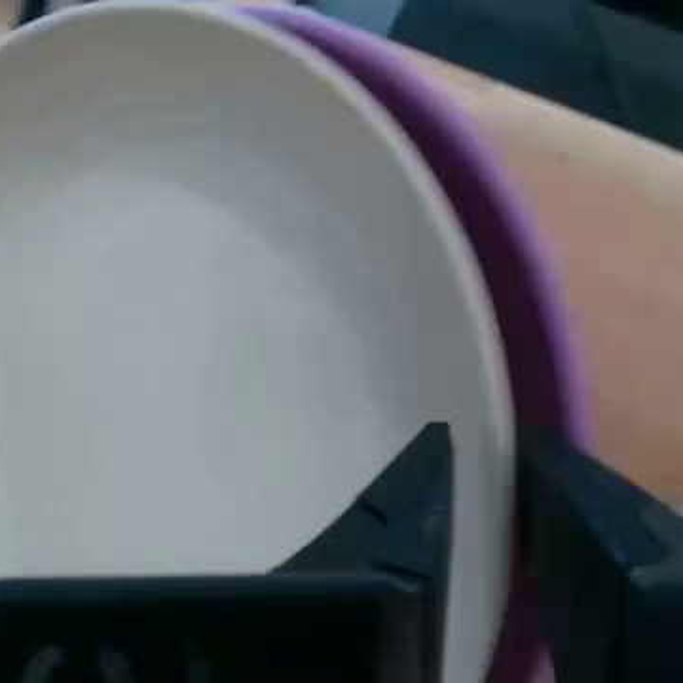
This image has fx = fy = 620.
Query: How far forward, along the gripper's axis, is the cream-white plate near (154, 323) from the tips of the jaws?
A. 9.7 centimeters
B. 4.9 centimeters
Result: B
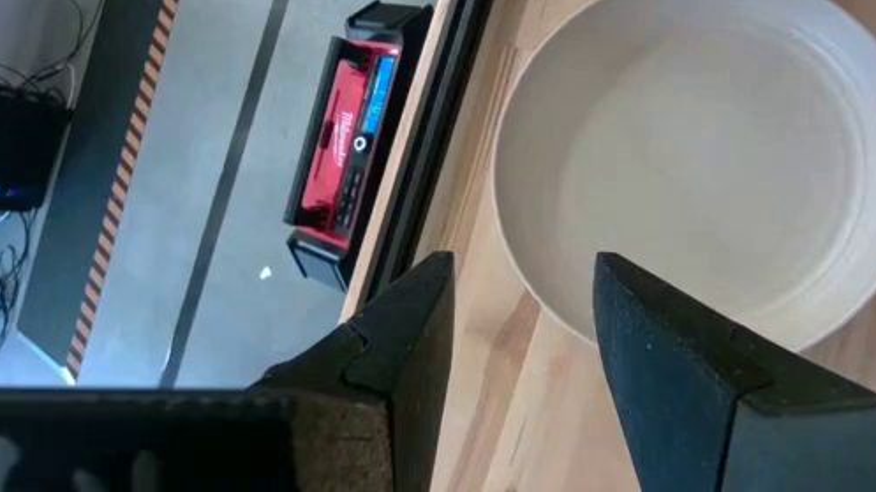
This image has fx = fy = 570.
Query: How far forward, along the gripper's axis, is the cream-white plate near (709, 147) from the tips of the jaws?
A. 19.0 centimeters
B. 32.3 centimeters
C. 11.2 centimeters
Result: A
